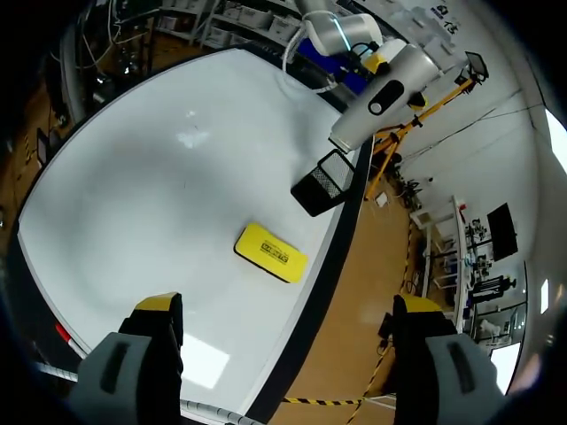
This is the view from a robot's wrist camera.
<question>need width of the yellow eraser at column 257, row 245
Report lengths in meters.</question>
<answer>Looks like 0.050 meters.</answer>
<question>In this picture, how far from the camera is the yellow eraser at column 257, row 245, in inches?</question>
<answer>Roughly 10.5 inches.</answer>
